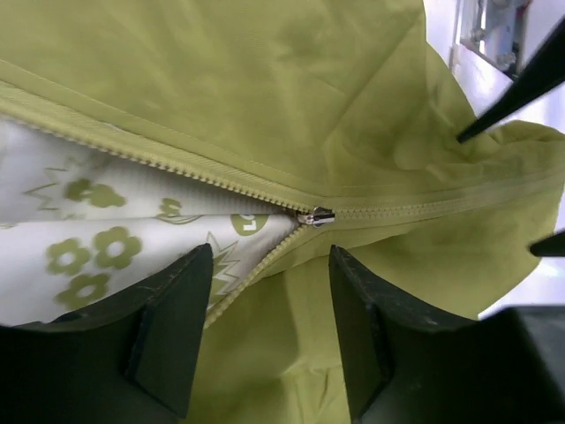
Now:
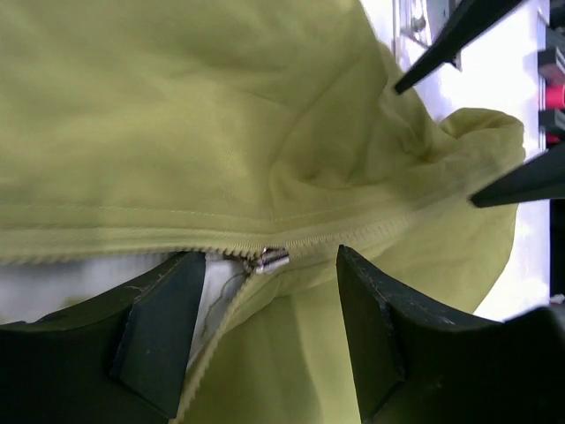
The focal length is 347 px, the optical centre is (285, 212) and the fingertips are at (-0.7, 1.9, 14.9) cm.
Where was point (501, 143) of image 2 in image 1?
[545, 156]
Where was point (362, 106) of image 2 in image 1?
[407, 98]
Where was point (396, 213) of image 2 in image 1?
[431, 200]
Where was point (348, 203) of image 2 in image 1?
[390, 183]
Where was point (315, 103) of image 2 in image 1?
[368, 87]
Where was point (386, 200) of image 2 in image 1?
[424, 187]
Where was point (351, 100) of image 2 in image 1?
[397, 91]
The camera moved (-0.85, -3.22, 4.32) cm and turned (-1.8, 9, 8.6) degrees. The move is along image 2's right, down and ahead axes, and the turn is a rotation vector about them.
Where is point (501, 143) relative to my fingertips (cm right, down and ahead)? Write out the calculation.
Same point in image 1: (545, 156)
Lens distortion: small
With the camera's turn undone = (545, 156) rotated by (1.8, -9, -8.6) degrees = (459, 119)
Disparity in x = 459 − 501 = -42 px
Pixels from centre = 459 − 285 = 174 px
Depth = (focal length × move right − pixels from centre × move ahead) ÷ disparity = (347 × (-0.85) − 174 × 4.32) ÷ (-42) = (-294.95 − 751.68) ÷ (-42) = -1046.63 ÷ (-42) = 24.9 cm
Right of the camera ≈ 15.7 cm
Down from the camera ≈ -5.0 cm
Offset = (right, down, depth) − fingertips = (15.7, -5.0, 24.9) − (-0.7, 1.9, 14.9) = (16.4, -6.9, 10.0) cm
Would the fingertips close on that exact spot? no
